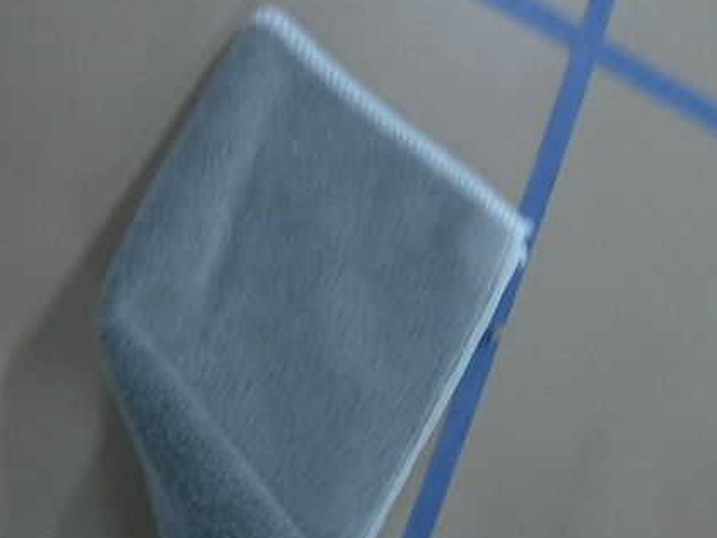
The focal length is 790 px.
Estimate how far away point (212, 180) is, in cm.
24.0
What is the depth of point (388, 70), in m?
0.260
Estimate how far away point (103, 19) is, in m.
0.235
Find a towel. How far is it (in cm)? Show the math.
Position in the image: (304, 286)
Opposite edges: (99, 318), (439, 414)
Apparent size = sqrt((439 - 99)^2 + (414 - 318)^2) = 353 px
Actual size: about 11.6 cm
Distance = focal length * actual size / apparent size = 790 * 11.6 / 353 = 26.0 cm
